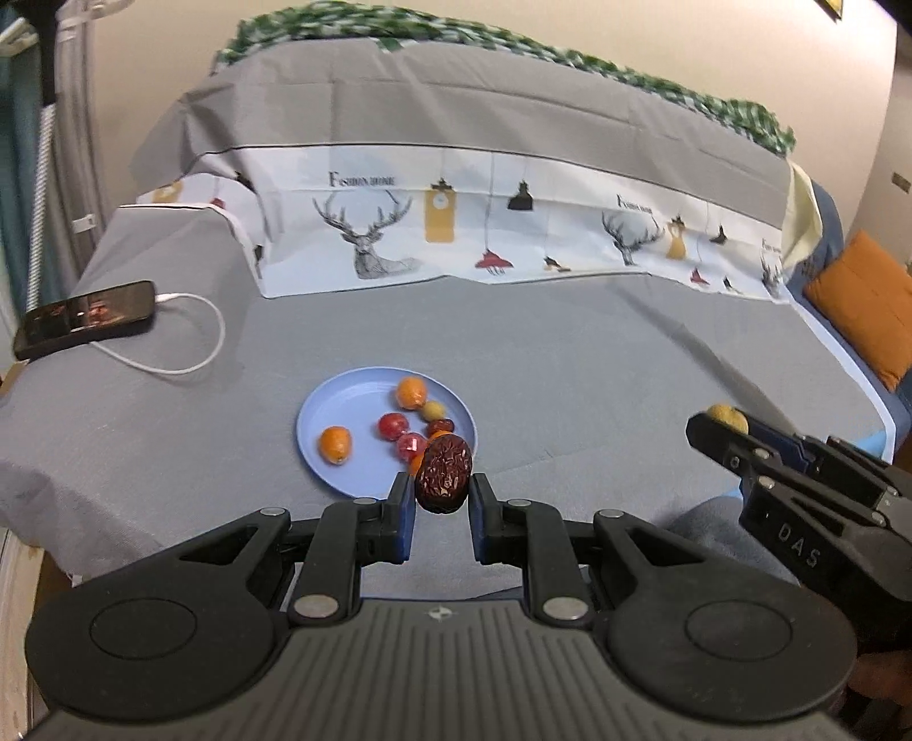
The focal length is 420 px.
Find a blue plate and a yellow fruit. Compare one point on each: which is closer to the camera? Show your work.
Blue plate: at (353, 399), depth ≈ 49.3 cm
Yellow fruit: at (337, 438), depth ≈ 41.9 cm
Compare the depths: 41.9 < 49.3
Answer: yellow fruit
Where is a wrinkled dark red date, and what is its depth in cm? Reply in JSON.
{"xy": [442, 482], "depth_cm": 13.8}
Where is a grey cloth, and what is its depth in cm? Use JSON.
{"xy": [343, 91], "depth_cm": 61.8}
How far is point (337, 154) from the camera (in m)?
0.672
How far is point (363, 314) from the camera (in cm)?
63.9
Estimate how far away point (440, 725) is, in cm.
3.7
